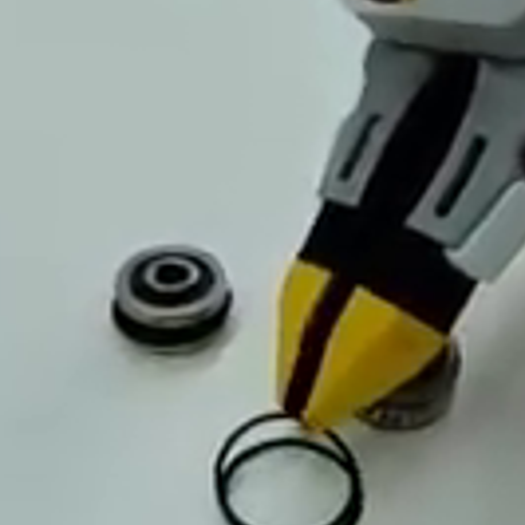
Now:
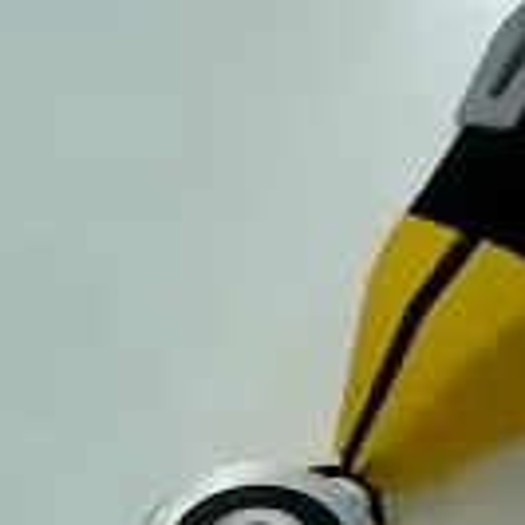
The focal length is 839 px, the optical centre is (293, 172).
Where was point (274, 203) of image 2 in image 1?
[225, 159]
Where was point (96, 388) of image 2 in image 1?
[117, 227]
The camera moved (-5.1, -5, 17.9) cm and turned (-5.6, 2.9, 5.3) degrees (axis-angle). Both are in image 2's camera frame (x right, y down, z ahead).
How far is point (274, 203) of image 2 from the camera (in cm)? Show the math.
In image 1: (225, 159)
Lens distortion: small
Without the rotation = (225, 159) rotated by (5.6, -2.9, -5.3) degrees = (177, 85)
Shift in y = 85 - 203 = -118 px
Pixels from centre = 85 - 172 = -87 px
Depth = (focal length × move down - pixels from centre × move ahead) / shift = (839 × (-5) - (-87) × 17.9) / (-118) = (-4195 - (-1557.3)) / (-118) = -2637.7 / (-118) = 22.4 cm
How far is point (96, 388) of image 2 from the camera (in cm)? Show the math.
In image 1: (117, 227)
Lens distortion: too large to triangulate
Estimated depth ≈ 17.4 cm
